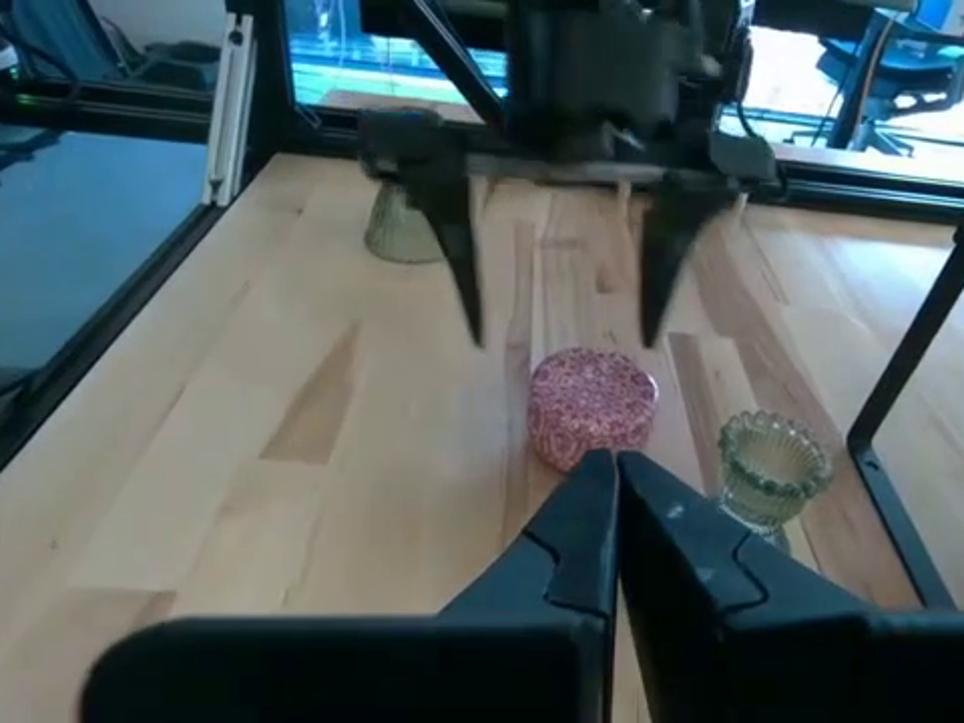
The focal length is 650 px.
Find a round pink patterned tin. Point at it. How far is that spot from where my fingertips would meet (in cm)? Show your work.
Where the fingertips would meet: at (625, 473), depth ≈ 10.9 cm
Round pink patterned tin: at (593, 404), depth ≈ 30.5 cm
Forward = object depth - fingertip depth = 30.5 - 10.9 = 19.6 cm
Right of the fingertips ≈ 0.4 cm
Down from the fingertips ≈ 0.1 cm
Total distance = √(forward² + right² + down²) = √(19.6² + 0.4² + 0.1²) = 19.6 cm
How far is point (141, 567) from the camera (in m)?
0.25
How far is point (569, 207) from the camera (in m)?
0.55
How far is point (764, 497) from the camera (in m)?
0.21
